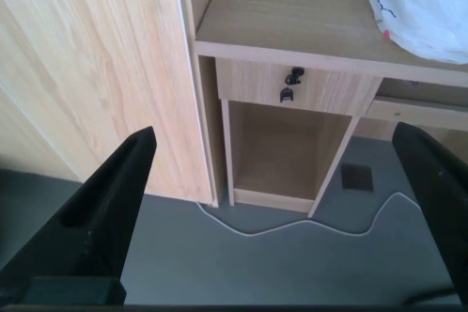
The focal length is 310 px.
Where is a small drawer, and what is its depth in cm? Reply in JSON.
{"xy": [331, 91], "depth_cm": 58.3}
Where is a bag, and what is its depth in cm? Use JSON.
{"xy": [445, 14], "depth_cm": 44.6}
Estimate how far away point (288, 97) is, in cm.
57.4
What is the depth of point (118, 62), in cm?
59.2
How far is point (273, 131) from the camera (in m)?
1.162
